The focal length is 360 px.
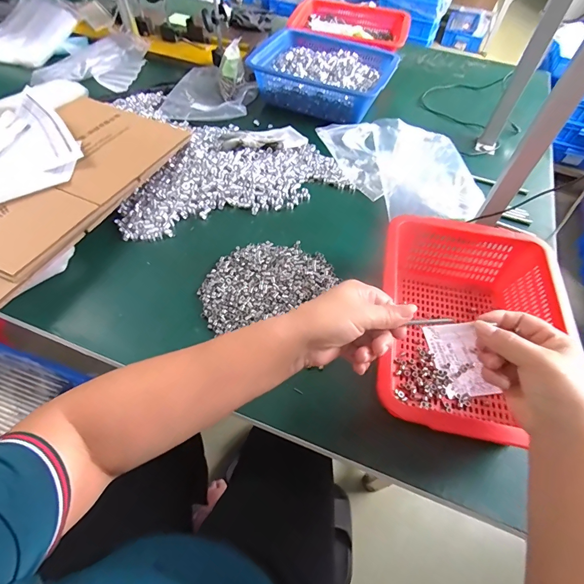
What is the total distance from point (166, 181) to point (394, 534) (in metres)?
1.186

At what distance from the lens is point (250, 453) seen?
620mm

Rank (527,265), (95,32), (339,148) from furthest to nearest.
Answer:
(95,32) > (339,148) > (527,265)

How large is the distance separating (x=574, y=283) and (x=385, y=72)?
159.2 centimetres

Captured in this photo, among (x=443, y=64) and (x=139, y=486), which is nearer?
(x=139, y=486)

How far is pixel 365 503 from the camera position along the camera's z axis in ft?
3.937

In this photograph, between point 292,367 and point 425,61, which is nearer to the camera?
point 292,367

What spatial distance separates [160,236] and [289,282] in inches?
9.68

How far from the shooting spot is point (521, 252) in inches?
21.10

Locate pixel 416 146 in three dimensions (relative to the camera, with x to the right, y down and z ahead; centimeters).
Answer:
(25.4, -29.7, 74.2)

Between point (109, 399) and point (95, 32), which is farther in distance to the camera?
point (95, 32)

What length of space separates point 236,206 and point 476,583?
110.3cm

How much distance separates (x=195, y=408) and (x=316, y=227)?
1.460ft

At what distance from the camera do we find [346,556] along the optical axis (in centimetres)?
94.3

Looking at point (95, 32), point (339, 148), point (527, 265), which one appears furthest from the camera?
point (95, 32)

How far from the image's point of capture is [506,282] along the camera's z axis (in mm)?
561

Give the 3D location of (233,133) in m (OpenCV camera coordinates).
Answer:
(-0.122, -0.330, 0.762)

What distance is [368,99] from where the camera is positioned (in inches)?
30.81

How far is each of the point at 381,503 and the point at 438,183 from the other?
3.346 feet

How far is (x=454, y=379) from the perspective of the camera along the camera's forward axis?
0.486m

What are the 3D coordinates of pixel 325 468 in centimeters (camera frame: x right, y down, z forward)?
(5.6, 29.3, 60.0)

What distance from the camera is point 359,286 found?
35.6cm

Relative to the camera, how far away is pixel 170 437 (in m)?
0.323
